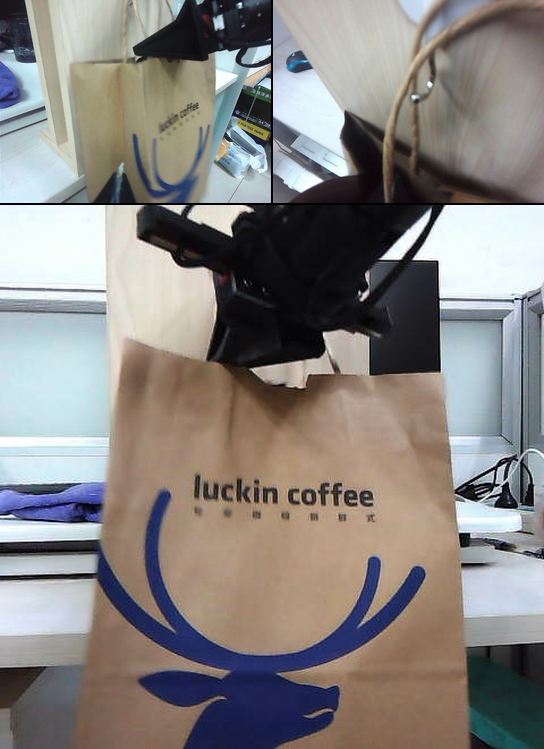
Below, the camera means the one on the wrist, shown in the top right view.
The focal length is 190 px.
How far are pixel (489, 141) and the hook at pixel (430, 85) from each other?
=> 3.8cm
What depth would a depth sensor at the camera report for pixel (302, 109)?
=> 40.1cm
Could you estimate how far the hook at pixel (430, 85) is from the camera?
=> 7.7cm
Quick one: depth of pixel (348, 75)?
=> 10.7cm
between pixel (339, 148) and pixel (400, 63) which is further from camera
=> pixel (339, 148)
